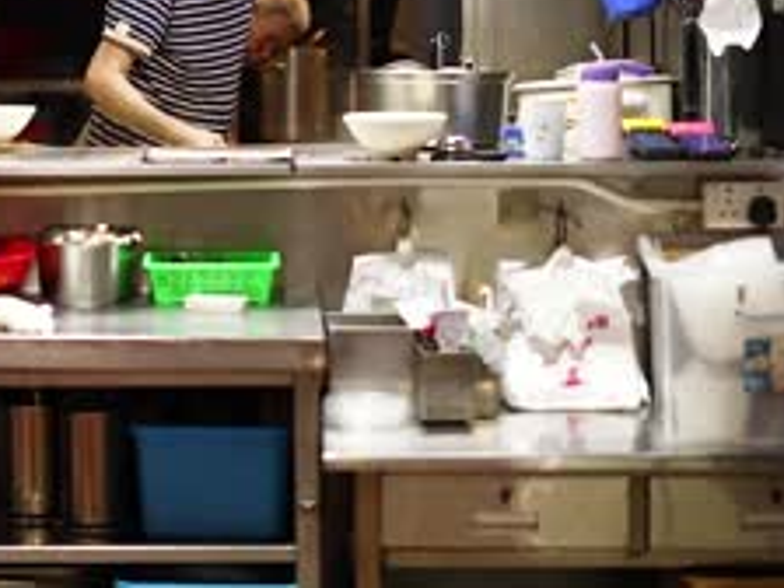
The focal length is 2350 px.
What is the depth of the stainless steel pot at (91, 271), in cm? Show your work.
Opposite edges: (39, 253), (142, 253)
True size: about 21.4 cm
Apparent size = 142 - 39 = 103 px
Depth = focal length * true size / apparent size = 2350 * 21.4 / 103 = 488.3 cm
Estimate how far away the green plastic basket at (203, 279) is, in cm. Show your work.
Opposite edges: (144, 276), (280, 276)
True size: about 28.1 cm
Apparent size = 280 - 144 = 136 px
Depth = focal length * true size / apparent size = 2350 * 28.1 / 136 = 485.6 cm
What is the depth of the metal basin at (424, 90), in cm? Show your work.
Opposite edges: (357, 92), (506, 110)
True size: about 35.7 cm
Apparent size = sqrt((506 - 357)^2 + (110 - 92)^2) = 150 px
Depth = focal length * true size / apparent size = 2350 * 35.7 / 150 = 559.3 cm
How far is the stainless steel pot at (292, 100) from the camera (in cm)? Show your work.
Opposite edges: (296, 46), (296, 142)
True size: about 29.9 cm
Apparent size = 142 - 46 = 96 px
Depth = focal length * true size / apparent size = 2350 * 29.9 / 96 = 731.9 cm
